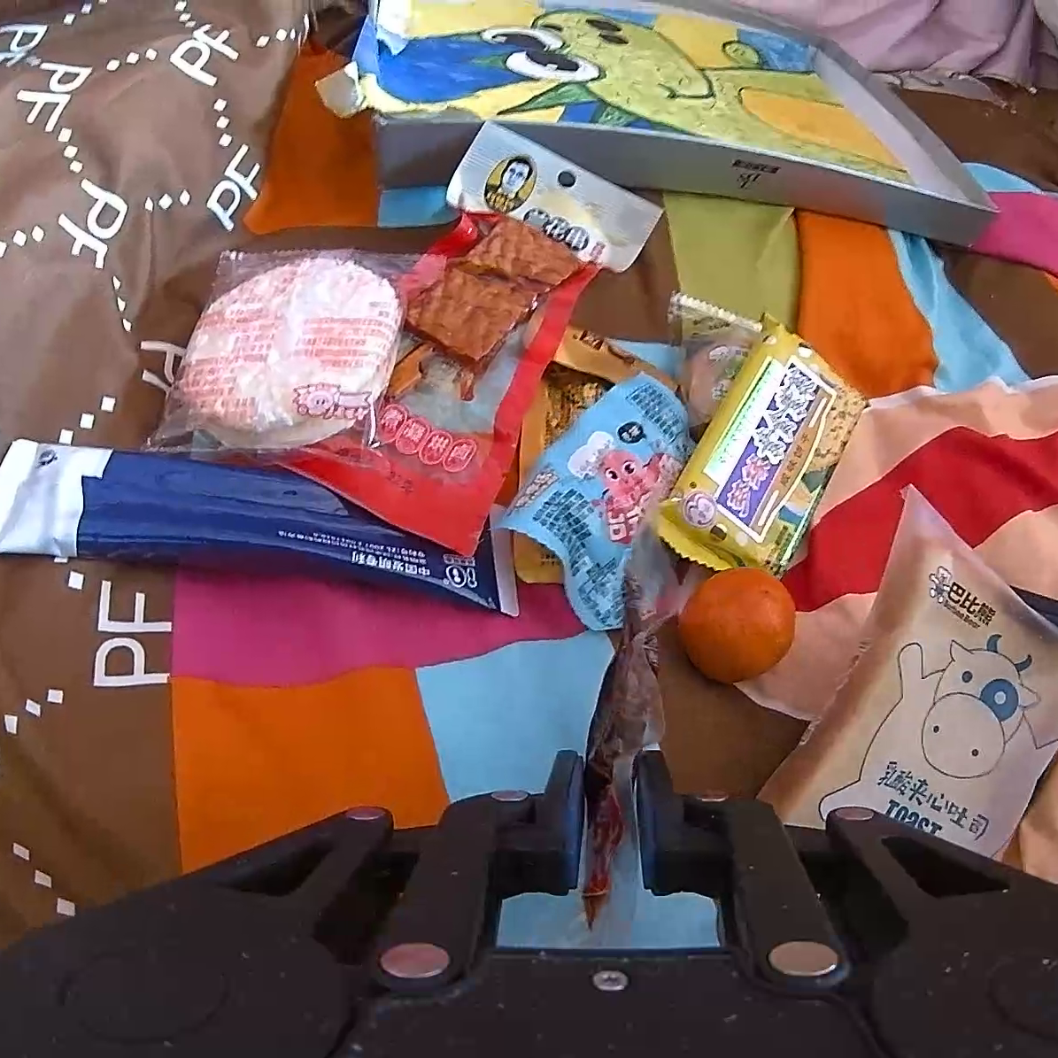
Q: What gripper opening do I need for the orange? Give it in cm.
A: 3.8cm
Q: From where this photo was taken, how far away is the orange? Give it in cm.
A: 19.7cm
